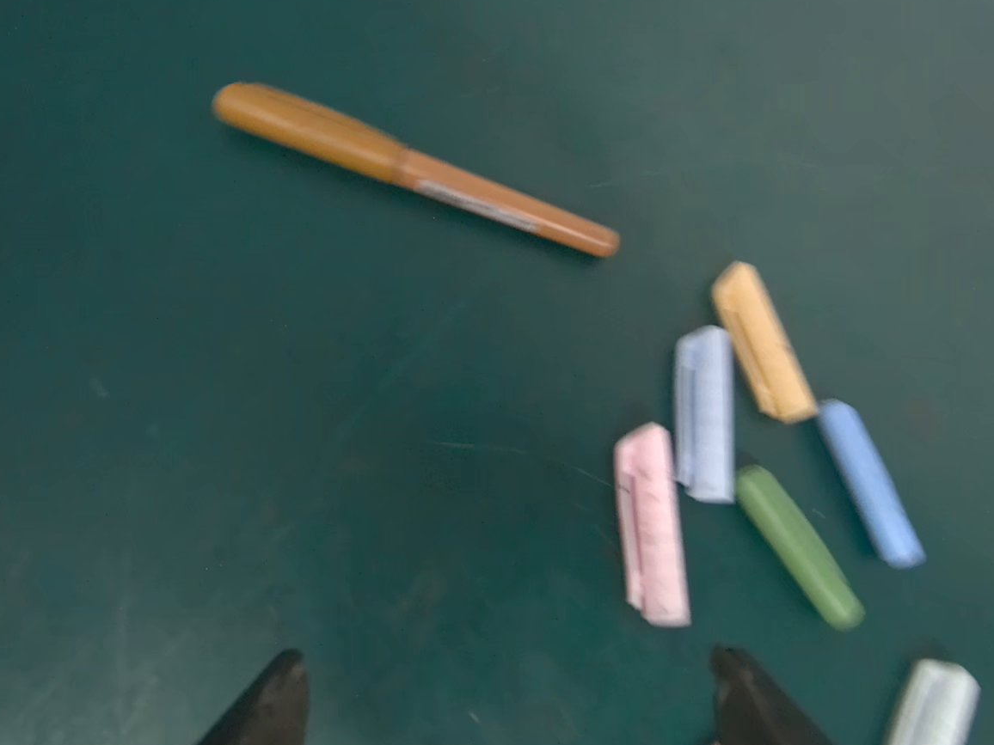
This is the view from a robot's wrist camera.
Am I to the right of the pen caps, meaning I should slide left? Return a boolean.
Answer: false
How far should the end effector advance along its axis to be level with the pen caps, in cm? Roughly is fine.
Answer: 11 cm
